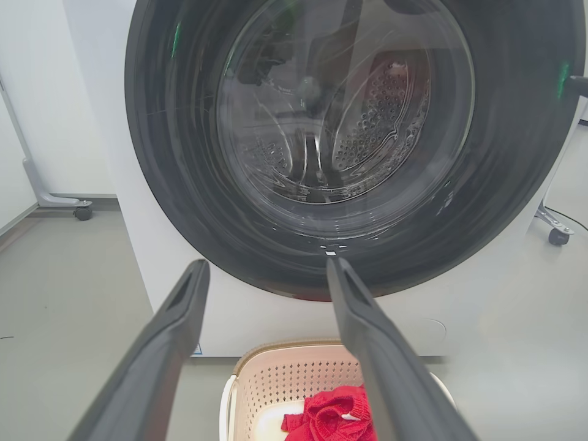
**Question:** Determine whether point (x=509, y=334) or point (x=286, y=291) is closer to the camera.
**Answer:** point (x=286, y=291)

**Question:** Pick the farther one: point (x=187, y=184) or point (x=26, y=38).
**Answer:** point (x=26, y=38)

**Question:** I'd like the distance from the camera to point (x=47, y=274).
**Answer:** approx. 0.726 m

**Question:** How far back is point (x=117, y=250) relative to point (x=378, y=371), as seen by the camera?
**Answer:** approx. 0.759 m

